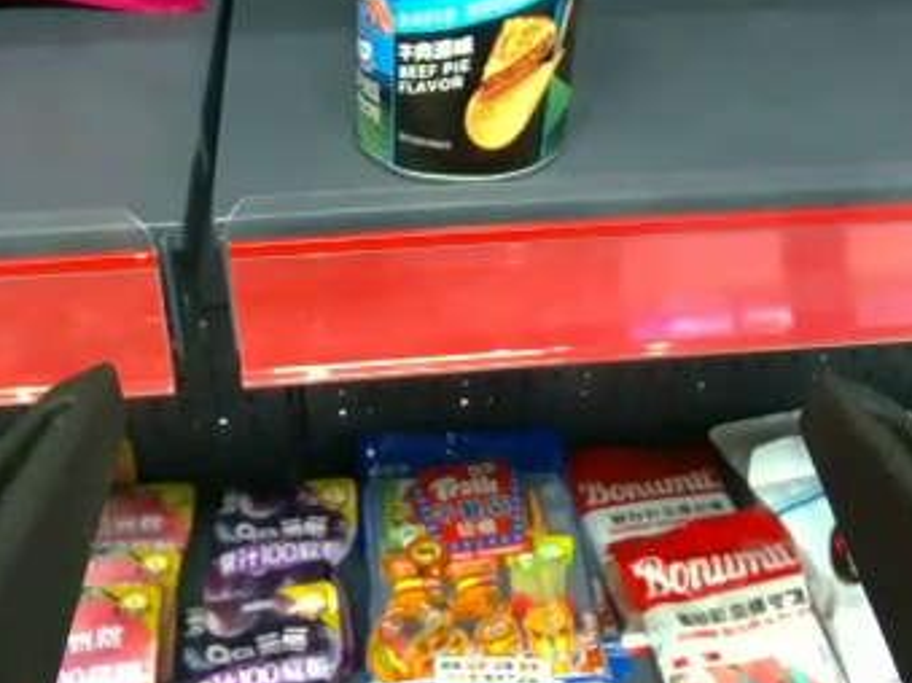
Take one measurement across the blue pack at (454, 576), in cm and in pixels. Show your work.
Actual span ≈ 15.3 cm
Edge pixels: (372, 578), (590, 574)
Span in pixels = √((590 - 372)² + (578 - 574)²) = 218 px
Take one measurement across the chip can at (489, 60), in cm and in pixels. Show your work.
Actual span ≈ 5.8 cm
Edge pixels: (359, 60), (571, 60)
Span in pixels = 571 - 359 = 212 px
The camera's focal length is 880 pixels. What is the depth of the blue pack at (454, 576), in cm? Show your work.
Distance = focal length × actual span / span in pixels = 880 × 15.3 / 218 = 61.8 cm
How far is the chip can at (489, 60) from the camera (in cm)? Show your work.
Distance = focal length × actual span / span in pixels = 880 × 5.8 / 212 = 24.1 cm
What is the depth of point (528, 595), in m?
0.604
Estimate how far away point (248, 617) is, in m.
0.613
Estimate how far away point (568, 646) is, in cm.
57.8
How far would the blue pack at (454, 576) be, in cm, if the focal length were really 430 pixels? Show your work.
Distance = focal length × actual span / span in pixels = 430 × 15.3 / 218 = 30.2 cm
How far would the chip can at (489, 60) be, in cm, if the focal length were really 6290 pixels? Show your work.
Distance = focal length × actual span / span in pixels = 6290 × 5.8 / 212 = 172.1 cm
